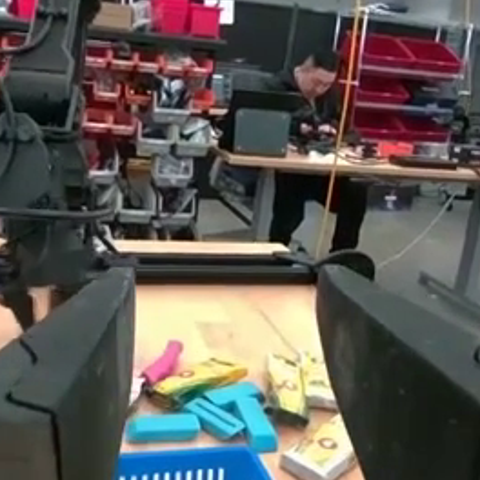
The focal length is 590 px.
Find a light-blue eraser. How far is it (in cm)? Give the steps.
Position in the image: (220, 422)
Endpoints: (186, 403), (235, 433)
Span in the image = √((235 − 186)² + (433 − 403)²) = 57 px
Actual span ≈ 5.0 cm
Distance = focal length × actual span / span in the image = 590 × 5.0 / 57 = 51.8 cm
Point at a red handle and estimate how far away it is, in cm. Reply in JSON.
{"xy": [162, 366], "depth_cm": 56.0}
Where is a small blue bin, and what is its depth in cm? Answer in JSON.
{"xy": [188, 479], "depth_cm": 36.9}
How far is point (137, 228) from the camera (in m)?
2.615
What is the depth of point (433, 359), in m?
0.068
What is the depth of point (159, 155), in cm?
247.3
